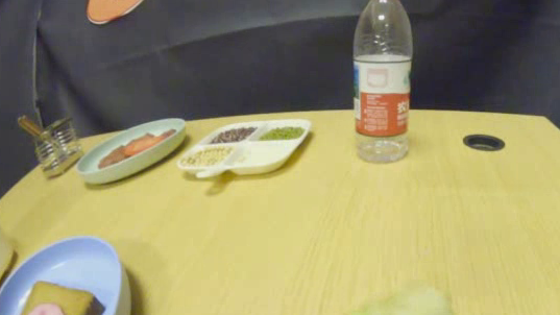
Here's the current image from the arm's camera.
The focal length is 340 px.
For pixel (187, 131) versus the bottle at (384, 74), the deeper object is pixel (187, 131).
Seen from the camera, pixel (505, 69) lies at a depth of 576 mm.
The distance from the camera to pixel (230, 240) is 286 mm.
When pixel (542, 58) and pixel (442, 203) are compared by camera distance, the farther is pixel (542, 58).
Between pixel (373, 191) and pixel (187, 79), the one that lies farther from the camera is pixel (187, 79).
Measured in 3D, the distance from pixel (442, 203) to the bottle at (384, 74) is 166 mm.
